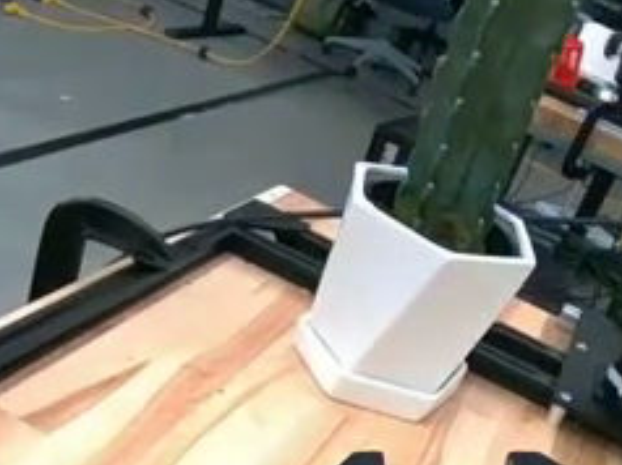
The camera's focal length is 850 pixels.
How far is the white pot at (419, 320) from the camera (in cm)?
58.3
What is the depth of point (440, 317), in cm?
56.1
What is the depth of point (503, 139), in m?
0.542
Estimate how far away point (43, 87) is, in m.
3.315
